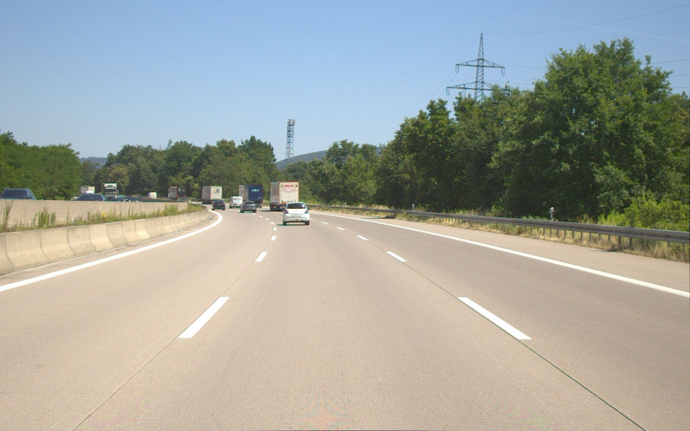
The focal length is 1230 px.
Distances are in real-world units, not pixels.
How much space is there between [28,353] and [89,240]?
23.4 metres

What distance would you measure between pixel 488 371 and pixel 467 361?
746 millimetres

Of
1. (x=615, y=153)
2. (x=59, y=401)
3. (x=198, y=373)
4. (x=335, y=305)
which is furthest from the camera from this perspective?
(x=615, y=153)

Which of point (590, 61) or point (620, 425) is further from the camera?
point (590, 61)

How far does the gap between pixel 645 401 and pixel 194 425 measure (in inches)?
138

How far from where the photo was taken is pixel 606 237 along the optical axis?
4176 cm

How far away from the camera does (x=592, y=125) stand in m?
65.7

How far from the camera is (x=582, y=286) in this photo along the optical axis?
2221 centimetres

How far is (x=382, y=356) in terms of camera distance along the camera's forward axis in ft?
39.9

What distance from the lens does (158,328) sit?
14.8 metres

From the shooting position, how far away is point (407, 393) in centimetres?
985

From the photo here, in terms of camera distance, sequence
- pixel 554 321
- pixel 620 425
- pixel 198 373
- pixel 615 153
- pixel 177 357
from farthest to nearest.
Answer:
1. pixel 615 153
2. pixel 554 321
3. pixel 177 357
4. pixel 198 373
5. pixel 620 425

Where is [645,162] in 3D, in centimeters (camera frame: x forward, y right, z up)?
(7256, 1787, 288)

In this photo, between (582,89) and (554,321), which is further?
(582,89)

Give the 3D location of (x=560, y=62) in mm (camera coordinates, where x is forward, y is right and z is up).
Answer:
(74131, 13102, 8882)

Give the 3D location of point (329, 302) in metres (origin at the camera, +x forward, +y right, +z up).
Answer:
(18.43, -0.20, -1.36)

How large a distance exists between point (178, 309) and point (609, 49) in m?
55.5

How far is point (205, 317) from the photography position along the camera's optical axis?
16.0m

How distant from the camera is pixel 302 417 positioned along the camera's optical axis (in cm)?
872

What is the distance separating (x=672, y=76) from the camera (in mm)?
69233

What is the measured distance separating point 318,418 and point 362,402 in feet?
2.35

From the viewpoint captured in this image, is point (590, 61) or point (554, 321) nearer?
point (554, 321)

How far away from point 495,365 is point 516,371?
466 millimetres
